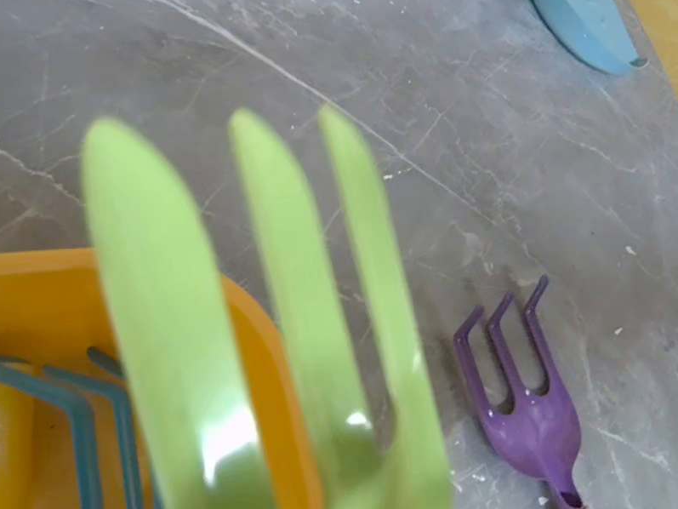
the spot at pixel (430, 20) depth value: 15.1 in
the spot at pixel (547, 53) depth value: 17.4 in
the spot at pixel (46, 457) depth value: 7.9 in
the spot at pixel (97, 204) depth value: 3.3 in
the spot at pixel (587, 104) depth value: 17.6 in
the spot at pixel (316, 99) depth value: 12.3 in
